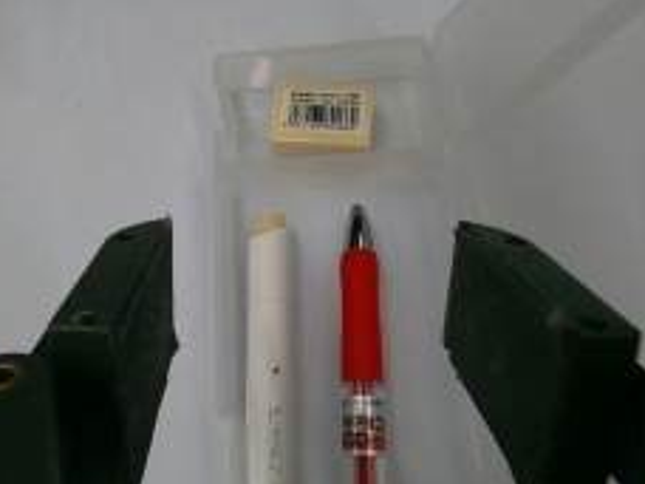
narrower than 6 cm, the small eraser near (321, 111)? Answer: Yes
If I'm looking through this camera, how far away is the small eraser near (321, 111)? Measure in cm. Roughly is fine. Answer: 20
